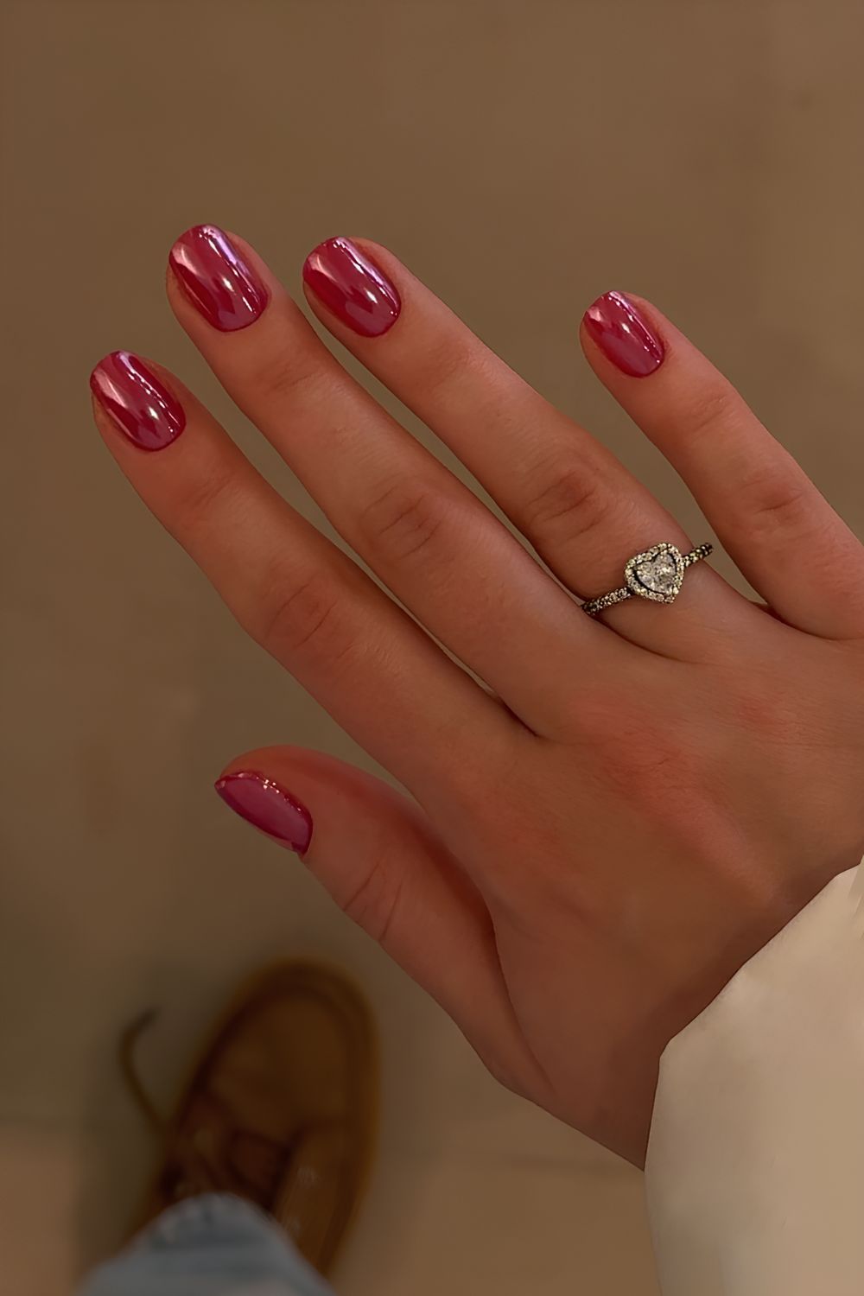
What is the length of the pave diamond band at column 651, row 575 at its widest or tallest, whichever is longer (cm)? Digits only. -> 2
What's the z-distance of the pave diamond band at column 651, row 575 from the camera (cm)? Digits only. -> 18
